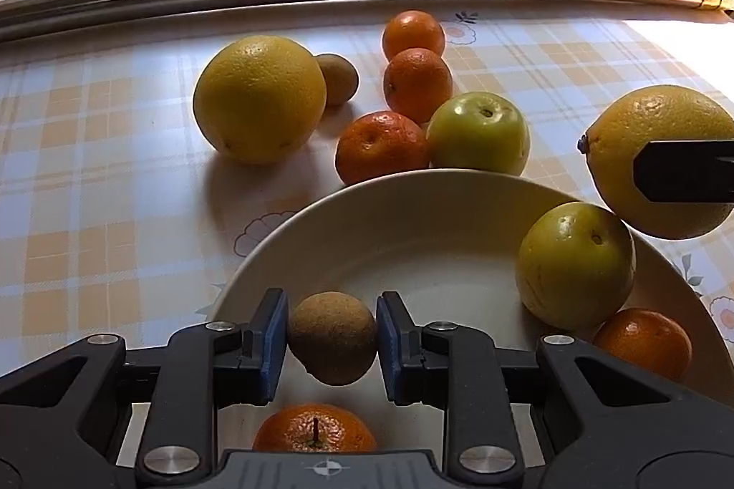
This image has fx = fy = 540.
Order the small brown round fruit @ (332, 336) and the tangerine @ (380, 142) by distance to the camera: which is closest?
the small brown round fruit

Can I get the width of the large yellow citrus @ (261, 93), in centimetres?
5.3 centimetres

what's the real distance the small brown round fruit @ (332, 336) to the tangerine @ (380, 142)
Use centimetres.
10.1 centimetres

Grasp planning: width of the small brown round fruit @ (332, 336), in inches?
0.9 inches

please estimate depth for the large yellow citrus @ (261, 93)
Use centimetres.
21.2 centimetres

